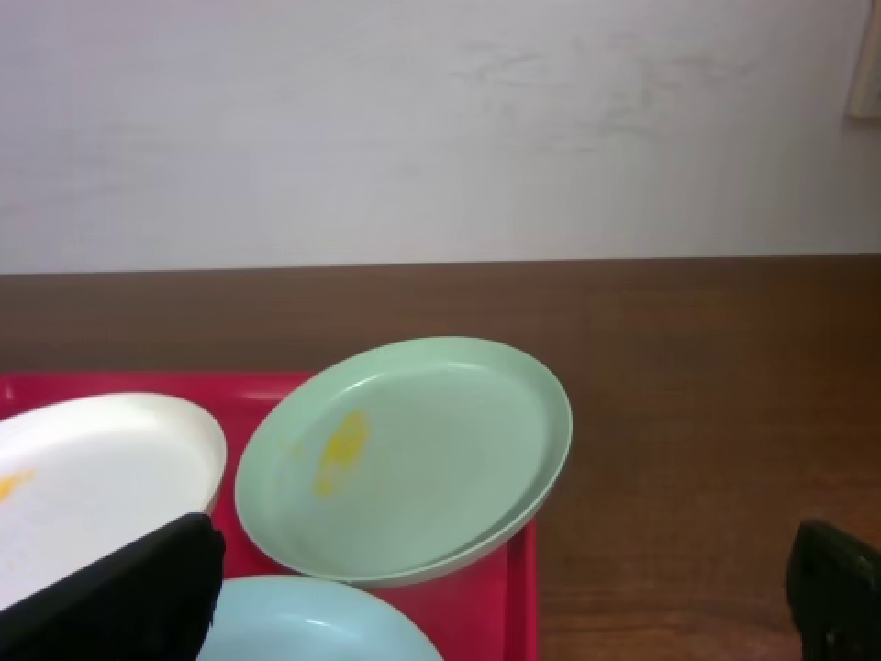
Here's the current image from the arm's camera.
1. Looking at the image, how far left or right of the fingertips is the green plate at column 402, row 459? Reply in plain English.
Something like 5.9 cm left.
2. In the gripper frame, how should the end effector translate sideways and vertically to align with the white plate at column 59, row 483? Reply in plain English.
It's 26.0 cm left and 15.5 cm down in the gripper's frame.
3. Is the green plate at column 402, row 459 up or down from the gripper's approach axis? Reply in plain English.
In the end effector's frame, pointing straight at the green plate at column 402, row 459 requires the gripper to move down.
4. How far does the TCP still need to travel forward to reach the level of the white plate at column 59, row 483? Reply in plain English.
The white plate at column 59, row 483: 20.3 cm.
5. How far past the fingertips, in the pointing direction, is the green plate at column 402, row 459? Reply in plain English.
About 21.3 cm along the axis.
